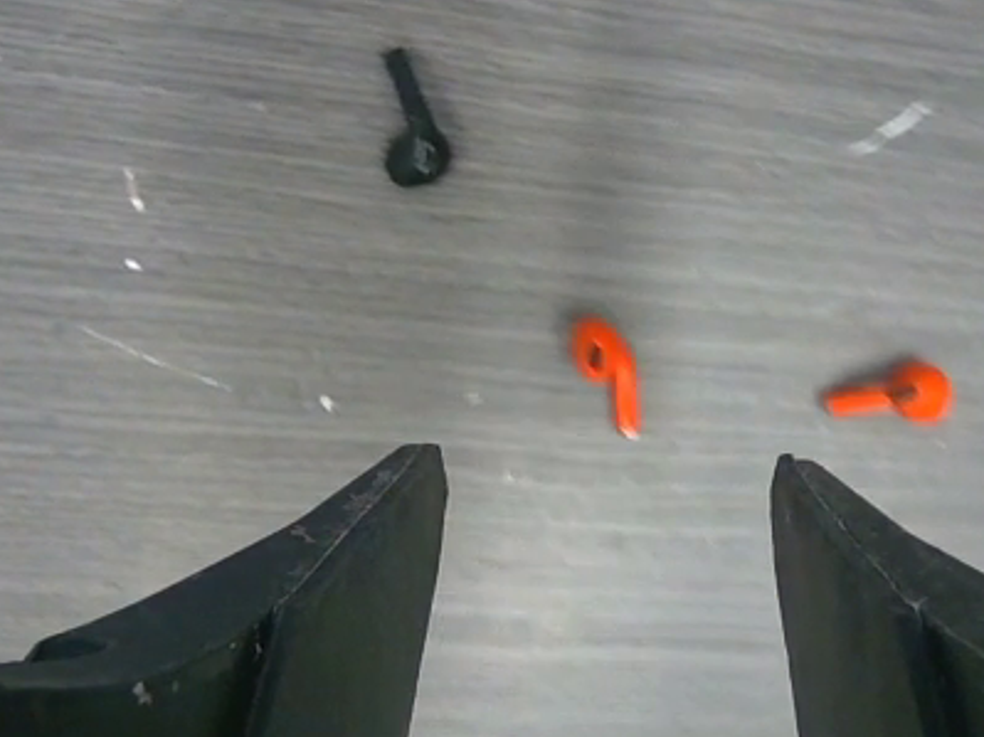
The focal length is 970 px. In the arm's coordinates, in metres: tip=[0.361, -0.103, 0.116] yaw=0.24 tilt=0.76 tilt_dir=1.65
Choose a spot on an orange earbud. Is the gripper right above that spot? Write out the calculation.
Orange earbud: at (602, 356)
Where the gripper would land: (547, 373)
Gap right in the image ≈ 0.014 m
Gap up in the image ≈ 0.005 m
Image right, in the arm's axes = (cos(yaw), sin(yaw)) = (cos(0.24), sin(0.24)) = (0.971, 0.238)
Image up, in the arm's axes = (-sin(yaw), cos(yaw)) = (-0.238, 0.971)
Move = gap right × image right + gap up × image up = 0.014 × (0.971, 0.238) + 0.005 × (-0.238, 0.971) = (0.012, 0.008) m
Goal = tip + move = (0.361, -0.103) + (0.012, 0.008) = (0.373, -0.095) m
Length of the move = √(0.012² + 0.008²) = 0.014 m
Lined up (within 0.02 m)? 0.014 < 0.02, so yes
